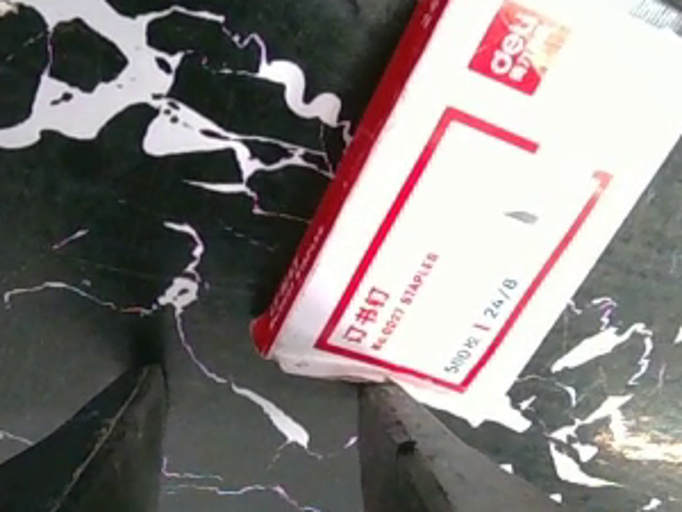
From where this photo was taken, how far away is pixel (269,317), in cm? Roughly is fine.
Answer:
Roughly 14 cm
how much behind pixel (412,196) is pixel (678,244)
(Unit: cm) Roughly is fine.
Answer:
Roughly 2 cm
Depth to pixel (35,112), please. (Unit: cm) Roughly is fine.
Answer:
Roughly 12 cm
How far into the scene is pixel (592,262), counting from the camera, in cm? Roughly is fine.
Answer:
Roughly 13 cm
